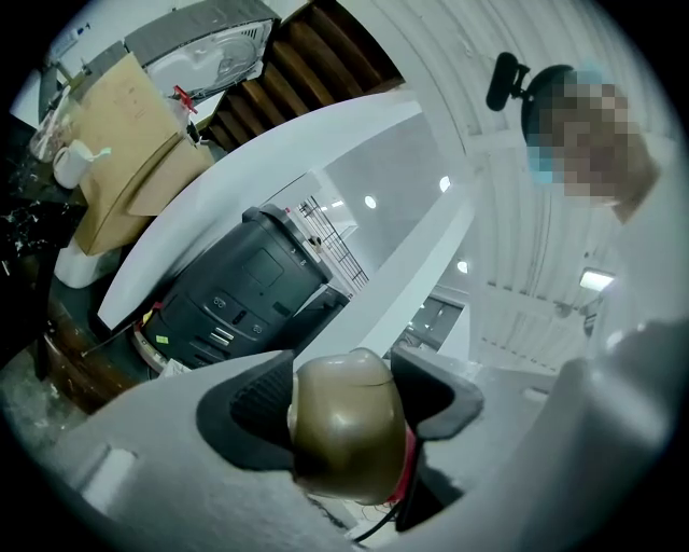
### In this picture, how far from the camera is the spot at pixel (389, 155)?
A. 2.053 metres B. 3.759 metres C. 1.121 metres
B. 3.759 metres

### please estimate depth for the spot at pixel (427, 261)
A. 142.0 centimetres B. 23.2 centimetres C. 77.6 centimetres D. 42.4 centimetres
C. 77.6 centimetres

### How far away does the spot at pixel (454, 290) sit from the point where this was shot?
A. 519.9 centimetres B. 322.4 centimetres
A. 519.9 centimetres

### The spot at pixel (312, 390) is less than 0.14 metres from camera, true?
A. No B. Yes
B. Yes

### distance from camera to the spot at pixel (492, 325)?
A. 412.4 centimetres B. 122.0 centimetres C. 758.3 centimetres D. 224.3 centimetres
D. 224.3 centimetres

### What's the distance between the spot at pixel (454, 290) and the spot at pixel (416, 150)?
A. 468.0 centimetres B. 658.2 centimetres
A. 468.0 centimetres

